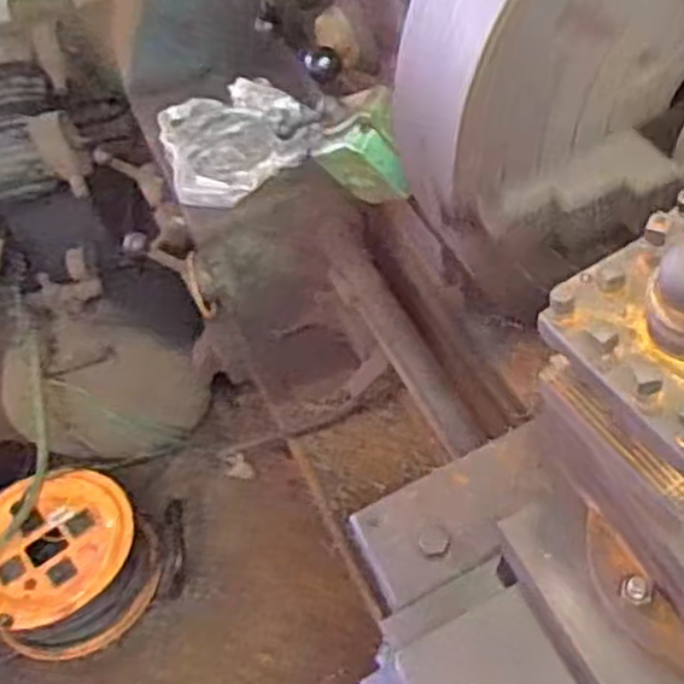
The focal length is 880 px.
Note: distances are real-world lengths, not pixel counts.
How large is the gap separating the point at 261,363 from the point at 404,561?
0.711m

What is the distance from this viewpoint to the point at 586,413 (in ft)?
1.823

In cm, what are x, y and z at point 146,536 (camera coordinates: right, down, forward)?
(-32.5, 34.0, 165.8)

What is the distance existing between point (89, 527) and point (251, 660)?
1.196 ft

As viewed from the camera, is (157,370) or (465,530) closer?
(465,530)

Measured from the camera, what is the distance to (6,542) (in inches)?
61.05

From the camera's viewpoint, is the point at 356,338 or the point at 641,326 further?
the point at 356,338

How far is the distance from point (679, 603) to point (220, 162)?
824 mm

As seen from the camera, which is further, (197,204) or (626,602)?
(197,204)

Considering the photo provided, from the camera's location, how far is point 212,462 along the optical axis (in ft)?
5.760

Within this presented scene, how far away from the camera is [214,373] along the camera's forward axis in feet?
4.874

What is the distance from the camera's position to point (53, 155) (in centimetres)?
141.9

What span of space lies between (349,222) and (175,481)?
0.772 m

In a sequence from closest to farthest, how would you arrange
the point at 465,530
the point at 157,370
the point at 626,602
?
1. the point at 626,602
2. the point at 465,530
3. the point at 157,370

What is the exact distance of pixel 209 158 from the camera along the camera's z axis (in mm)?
1163

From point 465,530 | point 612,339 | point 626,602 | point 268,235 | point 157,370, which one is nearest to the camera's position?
point 612,339

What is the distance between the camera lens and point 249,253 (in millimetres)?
1134

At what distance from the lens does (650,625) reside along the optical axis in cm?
54.9

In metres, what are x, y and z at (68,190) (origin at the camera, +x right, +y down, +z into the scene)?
(-0.398, -0.231, 1.445)

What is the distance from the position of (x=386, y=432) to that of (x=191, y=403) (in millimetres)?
473

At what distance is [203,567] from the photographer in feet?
5.587

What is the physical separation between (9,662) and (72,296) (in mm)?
598

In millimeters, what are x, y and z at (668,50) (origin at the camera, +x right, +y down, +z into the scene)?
(237, -212, 603)
